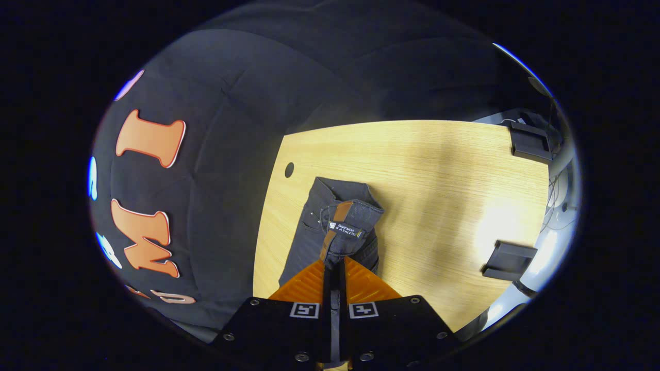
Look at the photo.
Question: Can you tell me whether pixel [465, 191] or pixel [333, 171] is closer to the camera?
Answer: pixel [465, 191]

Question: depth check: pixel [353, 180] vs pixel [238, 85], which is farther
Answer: pixel [238, 85]

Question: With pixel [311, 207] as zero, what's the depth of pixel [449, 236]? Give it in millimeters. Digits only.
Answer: -213

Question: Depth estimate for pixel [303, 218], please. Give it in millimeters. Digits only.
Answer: 409

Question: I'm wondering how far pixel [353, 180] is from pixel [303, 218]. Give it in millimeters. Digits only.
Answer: 174

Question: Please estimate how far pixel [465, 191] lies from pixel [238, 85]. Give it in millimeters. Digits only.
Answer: 701

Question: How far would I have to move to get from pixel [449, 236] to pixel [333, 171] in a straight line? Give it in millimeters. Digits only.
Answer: 288

